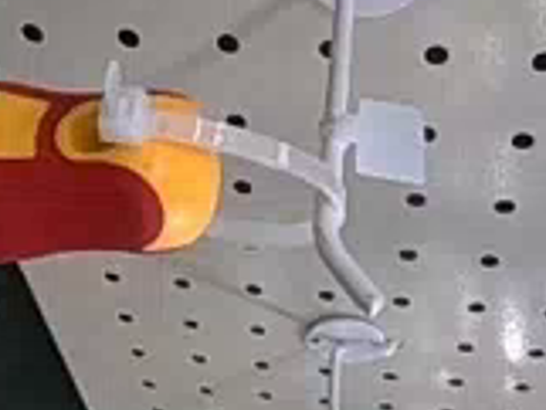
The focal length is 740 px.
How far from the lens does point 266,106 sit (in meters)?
0.220

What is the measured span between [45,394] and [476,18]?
380 millimetres

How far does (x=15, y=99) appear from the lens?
0.119 metres

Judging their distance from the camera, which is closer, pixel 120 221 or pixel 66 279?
pixel 120 221

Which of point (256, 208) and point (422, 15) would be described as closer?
point (422, 15)

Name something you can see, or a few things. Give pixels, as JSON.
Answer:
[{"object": "hook", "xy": [347, 72]}]

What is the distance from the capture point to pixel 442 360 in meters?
0.309

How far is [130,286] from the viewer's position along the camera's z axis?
0.980 ft

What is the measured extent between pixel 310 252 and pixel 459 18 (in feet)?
0.355

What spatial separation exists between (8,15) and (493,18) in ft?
0.436

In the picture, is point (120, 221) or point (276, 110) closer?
point (120, 221)

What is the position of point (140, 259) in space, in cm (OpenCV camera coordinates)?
(-5.1, 2.1, 28.5)

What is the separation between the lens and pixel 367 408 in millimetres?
349

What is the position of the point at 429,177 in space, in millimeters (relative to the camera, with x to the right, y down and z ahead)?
(49, -9, 231)

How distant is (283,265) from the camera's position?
10.84 inches

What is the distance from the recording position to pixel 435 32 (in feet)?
0.632

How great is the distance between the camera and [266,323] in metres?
0.306
